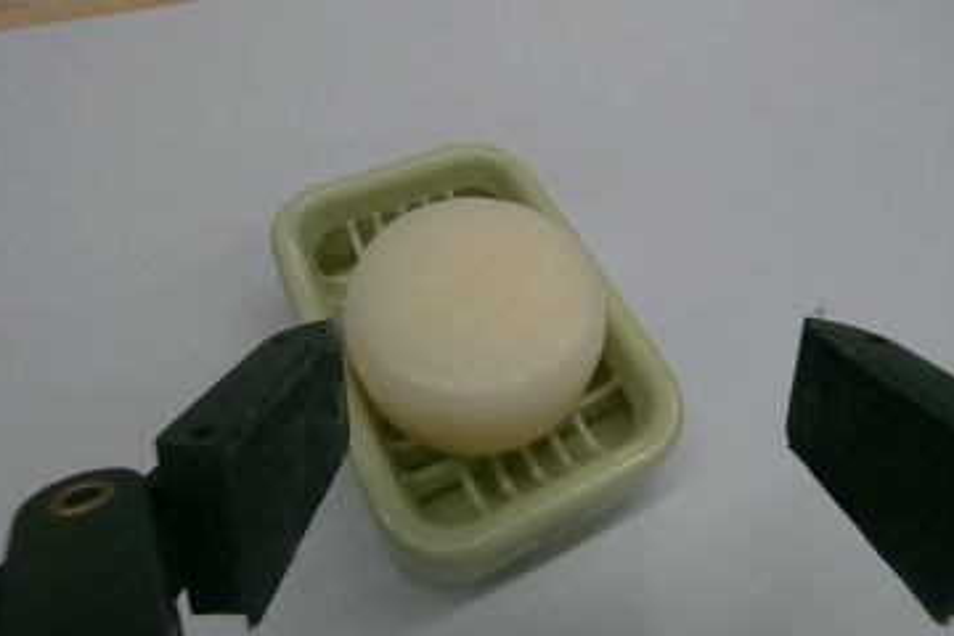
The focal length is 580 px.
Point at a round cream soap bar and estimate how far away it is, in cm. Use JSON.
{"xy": [475, 324], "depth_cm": 13.4}
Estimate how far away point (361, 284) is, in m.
0.14
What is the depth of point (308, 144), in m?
0.23
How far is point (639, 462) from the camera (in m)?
0.14
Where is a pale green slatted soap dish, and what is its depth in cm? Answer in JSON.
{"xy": [647, 430], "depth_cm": 14.6}
